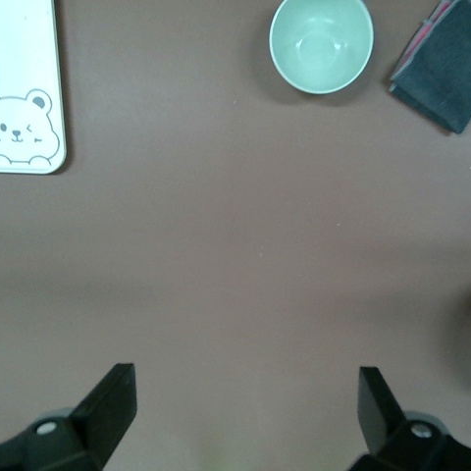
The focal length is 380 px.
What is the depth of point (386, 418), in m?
0.113
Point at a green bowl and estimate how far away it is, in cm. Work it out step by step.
Pixel: (322, 38)
Edges: (270, 47), (372, 47)
Apparent span = 372 - 270 = 102 px
Actual span ≈ 12.0 cm
Distance = focal length × actual span / apparent span = 380 × 12.0 / 102 = 44.7 cm
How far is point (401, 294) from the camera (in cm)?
55.8
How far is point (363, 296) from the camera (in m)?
0.560
